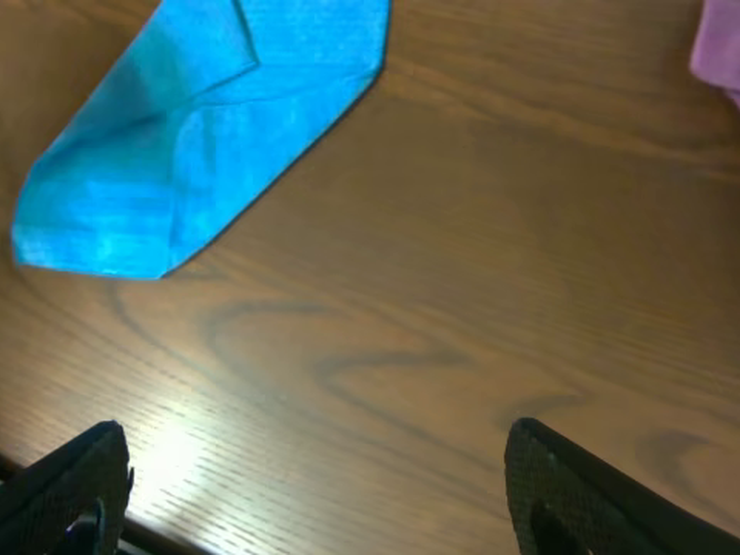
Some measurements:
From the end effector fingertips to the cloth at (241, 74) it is 39.2 cm.
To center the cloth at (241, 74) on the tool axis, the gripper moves 6.1 cm to the left and 5.0 cm up.
